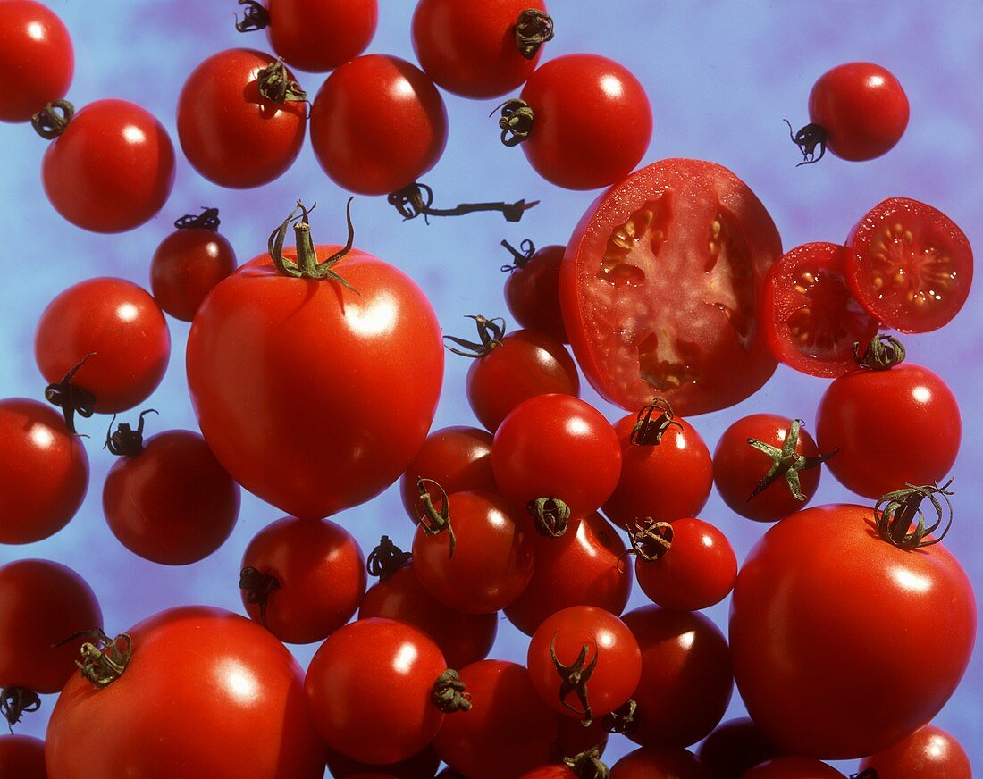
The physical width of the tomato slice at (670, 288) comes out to fifty-seven millimetres.
